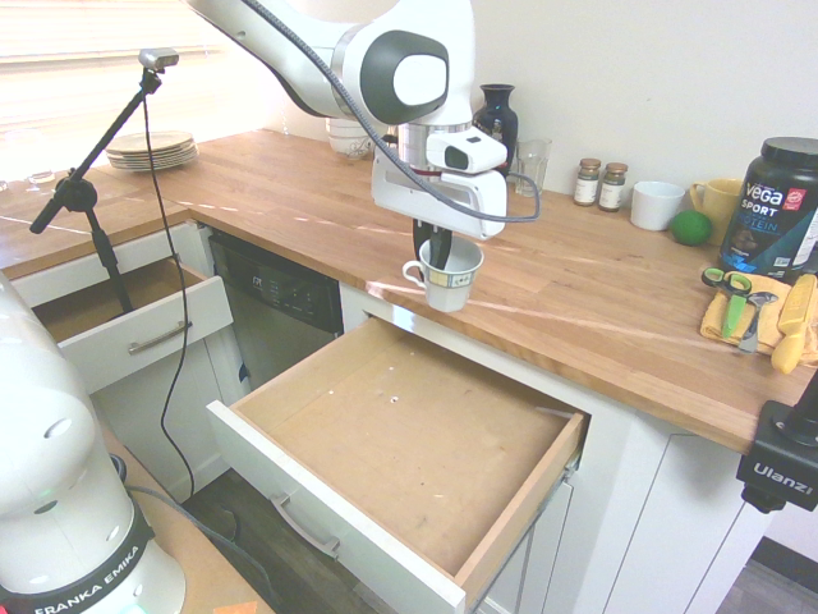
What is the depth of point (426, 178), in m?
0.618
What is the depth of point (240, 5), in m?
0.458
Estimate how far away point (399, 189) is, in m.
0.654
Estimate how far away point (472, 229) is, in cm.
59.5
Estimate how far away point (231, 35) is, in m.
0.475
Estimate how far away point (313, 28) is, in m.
0.523
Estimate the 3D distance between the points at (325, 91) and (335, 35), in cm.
5.3
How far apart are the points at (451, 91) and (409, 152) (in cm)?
8.2
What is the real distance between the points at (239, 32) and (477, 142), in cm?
26.5
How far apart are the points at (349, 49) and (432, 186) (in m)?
0.192
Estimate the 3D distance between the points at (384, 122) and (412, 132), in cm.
7.6
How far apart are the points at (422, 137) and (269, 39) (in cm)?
18.5
